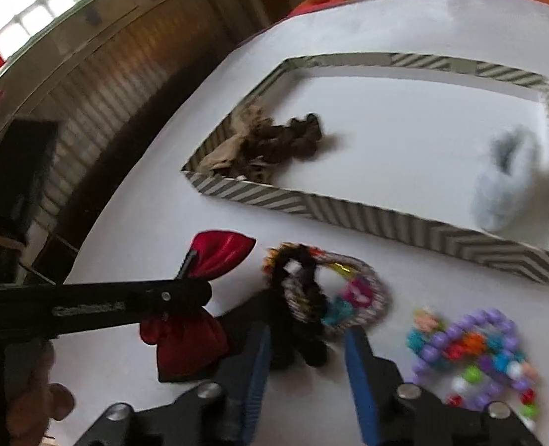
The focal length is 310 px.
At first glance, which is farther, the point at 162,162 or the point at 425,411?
the point at 162,162

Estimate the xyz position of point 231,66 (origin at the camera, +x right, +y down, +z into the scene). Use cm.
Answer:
(-8.7, -29.8, 52.1)

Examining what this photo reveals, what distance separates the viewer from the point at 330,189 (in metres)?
0.251

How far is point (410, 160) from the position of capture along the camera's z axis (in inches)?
9.29

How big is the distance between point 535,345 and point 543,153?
0.172 meters

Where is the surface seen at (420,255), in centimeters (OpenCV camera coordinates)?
(9.7, 2.0, 18.5)

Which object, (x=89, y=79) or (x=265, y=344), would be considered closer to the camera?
(x=265, y=344)

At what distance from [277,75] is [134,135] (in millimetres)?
330

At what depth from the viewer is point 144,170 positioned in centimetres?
42.3

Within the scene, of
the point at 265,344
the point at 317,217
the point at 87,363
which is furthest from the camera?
the point at 87,363

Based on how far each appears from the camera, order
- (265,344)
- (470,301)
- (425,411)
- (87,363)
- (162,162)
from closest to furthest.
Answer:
(425,411)
(265,344)
(470,301)
(87,363)
(162,162)

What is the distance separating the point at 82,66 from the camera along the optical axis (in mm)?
414

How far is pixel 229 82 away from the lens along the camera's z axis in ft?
1.590

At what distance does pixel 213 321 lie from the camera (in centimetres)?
17.4

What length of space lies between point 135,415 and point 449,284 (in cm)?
18.1

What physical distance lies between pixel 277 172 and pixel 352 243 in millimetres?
113

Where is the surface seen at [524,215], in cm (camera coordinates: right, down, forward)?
(17.8, -1.1, 16.5)

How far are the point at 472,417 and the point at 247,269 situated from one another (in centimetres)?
19.7

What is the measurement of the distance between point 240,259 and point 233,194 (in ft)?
0.296

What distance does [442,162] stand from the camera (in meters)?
0.222

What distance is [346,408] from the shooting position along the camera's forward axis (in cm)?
14.9

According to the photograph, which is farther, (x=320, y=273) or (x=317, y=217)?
(x=317, y=217)

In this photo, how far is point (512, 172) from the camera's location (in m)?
0.142
